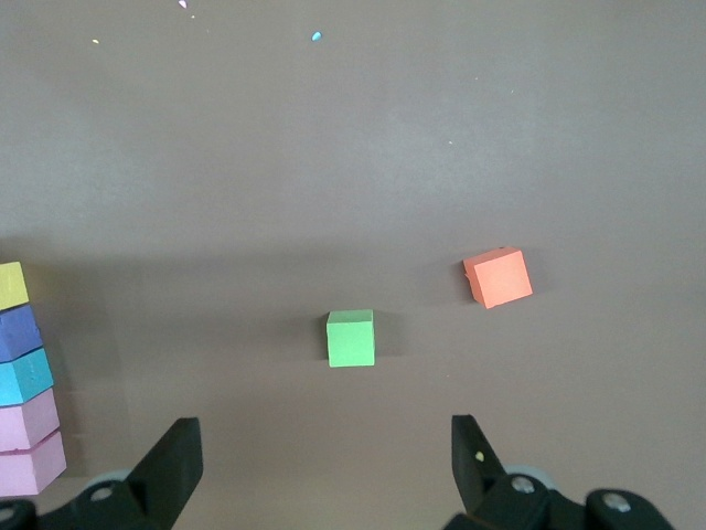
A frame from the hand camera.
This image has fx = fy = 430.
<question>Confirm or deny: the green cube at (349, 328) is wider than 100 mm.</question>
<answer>no</answer>
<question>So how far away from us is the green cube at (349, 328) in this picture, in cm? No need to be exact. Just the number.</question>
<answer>55</answer>
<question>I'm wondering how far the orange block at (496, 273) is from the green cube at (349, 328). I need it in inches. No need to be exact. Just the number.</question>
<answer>8</answer>
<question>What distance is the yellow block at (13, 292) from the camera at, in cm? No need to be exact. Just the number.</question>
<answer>58</answer>
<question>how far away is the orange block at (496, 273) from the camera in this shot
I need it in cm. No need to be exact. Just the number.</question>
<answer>53</answer>
